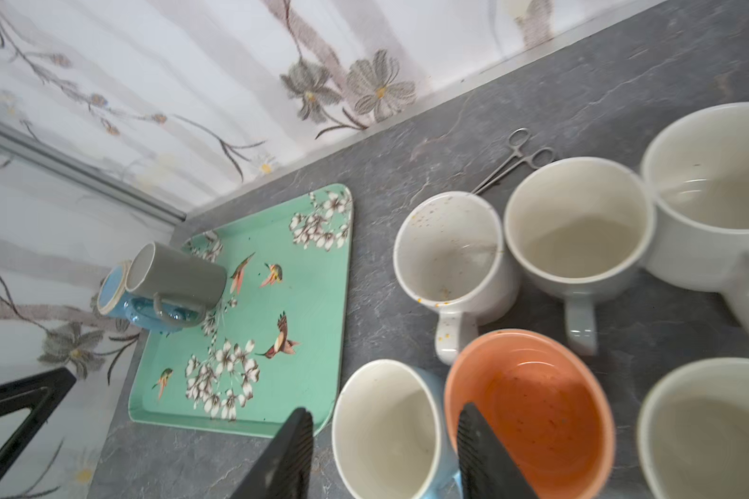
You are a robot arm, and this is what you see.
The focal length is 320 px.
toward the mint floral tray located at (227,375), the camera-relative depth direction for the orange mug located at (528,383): farther
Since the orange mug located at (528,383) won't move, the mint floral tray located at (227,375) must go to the right in the image to meet it.
